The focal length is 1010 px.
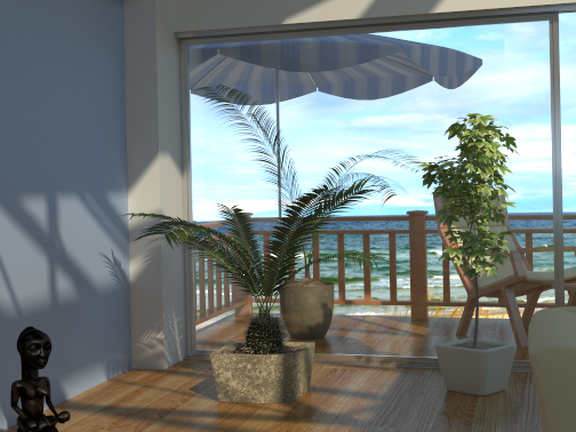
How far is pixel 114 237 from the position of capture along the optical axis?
5.69 metres

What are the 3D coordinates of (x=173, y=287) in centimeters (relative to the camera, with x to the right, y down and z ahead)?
(-69, 43, 604)

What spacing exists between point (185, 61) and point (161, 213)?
1003 mm

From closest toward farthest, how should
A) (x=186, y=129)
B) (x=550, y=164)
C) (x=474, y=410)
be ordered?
(x=474, y=410) < (x=550, y=164) < (x=186, y=129)

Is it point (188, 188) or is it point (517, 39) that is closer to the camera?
point (517, 39)

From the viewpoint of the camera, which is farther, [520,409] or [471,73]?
[471,73]

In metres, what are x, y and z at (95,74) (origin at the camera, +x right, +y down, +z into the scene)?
(-1.05, -0.77, 5.44)

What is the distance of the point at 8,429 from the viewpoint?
4.47 m

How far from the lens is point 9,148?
451 centimetres

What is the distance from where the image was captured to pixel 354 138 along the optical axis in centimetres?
599

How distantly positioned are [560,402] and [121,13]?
3.90m

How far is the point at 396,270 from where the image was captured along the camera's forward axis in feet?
19.6

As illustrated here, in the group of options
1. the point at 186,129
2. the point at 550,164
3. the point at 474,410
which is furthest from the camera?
the point at 186,129

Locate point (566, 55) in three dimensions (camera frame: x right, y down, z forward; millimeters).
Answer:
(3179, -1852, 11979)

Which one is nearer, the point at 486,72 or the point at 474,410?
the point at 474,410

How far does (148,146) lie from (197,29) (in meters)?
0.80

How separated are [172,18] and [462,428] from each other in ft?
9.83

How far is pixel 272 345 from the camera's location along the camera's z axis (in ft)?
16.7

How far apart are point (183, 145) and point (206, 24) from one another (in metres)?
0.75

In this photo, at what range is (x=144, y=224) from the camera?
5.87 meters

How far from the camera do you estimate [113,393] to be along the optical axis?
5.22m

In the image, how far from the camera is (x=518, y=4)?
5.63 meters

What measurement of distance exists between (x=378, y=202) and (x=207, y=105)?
120 centimetres
